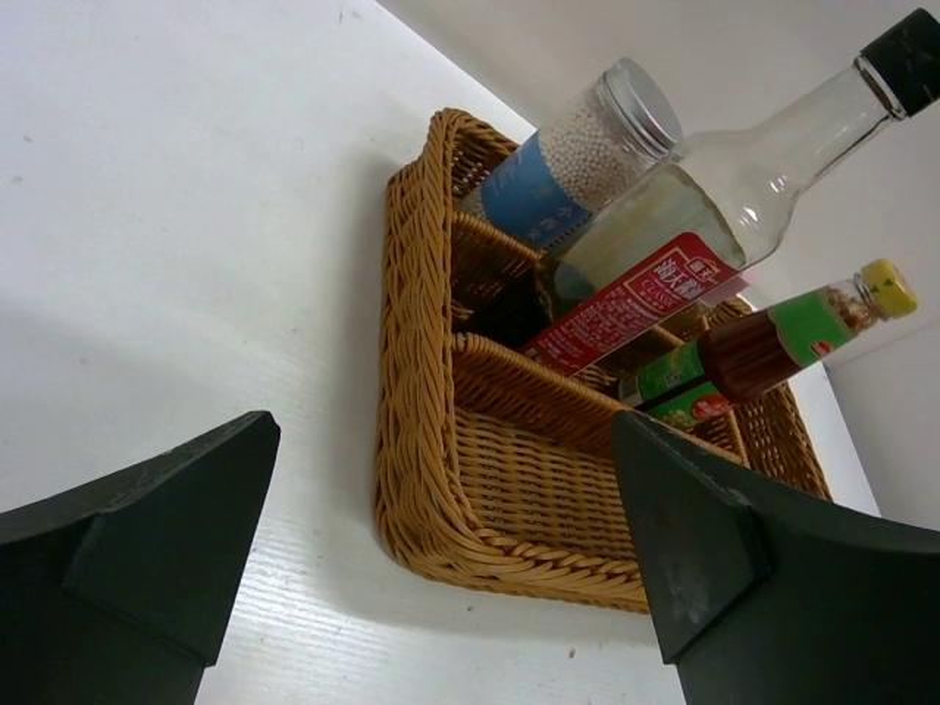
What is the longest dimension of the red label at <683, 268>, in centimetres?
9.9 cm.
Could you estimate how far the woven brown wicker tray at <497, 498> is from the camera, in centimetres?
31.0 cm.
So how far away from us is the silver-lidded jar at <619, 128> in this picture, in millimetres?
297 mm.
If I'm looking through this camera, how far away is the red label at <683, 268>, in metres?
0.249 m.
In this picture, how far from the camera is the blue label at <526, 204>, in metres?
0.337 m.
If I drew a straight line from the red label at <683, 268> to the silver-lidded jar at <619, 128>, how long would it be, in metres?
0.095 m.
